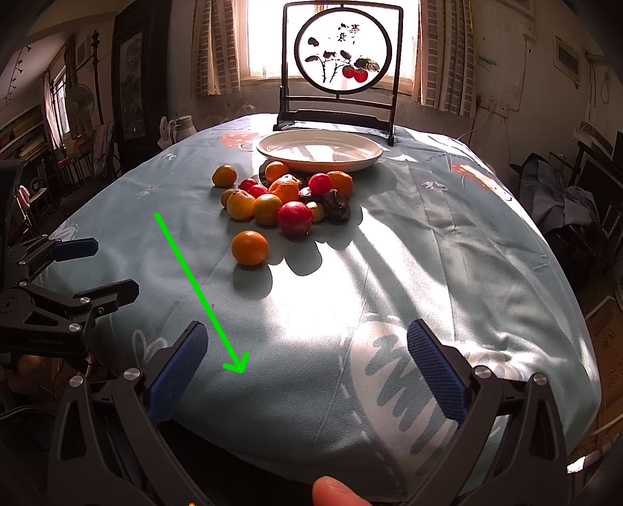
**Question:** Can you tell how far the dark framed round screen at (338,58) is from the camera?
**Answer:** The depth is 52.3 cm.

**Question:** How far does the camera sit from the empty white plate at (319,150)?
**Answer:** Around 49.8 cm.

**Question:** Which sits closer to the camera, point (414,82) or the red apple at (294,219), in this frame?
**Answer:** The red apple at (294,219) is the nearer one.

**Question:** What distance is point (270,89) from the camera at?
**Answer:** The depth is 114.5 cm.

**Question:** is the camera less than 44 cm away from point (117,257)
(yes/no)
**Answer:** yes

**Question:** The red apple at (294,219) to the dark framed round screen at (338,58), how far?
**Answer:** I'd say 60.8 cm.

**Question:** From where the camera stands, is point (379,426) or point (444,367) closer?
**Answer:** Point (444,367) is closer to the camera.

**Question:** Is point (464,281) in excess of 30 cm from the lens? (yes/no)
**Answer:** no

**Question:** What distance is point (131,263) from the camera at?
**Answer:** Approximately 22.3 cm.

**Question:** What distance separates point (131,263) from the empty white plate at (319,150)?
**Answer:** I'd say 43.3 cm.

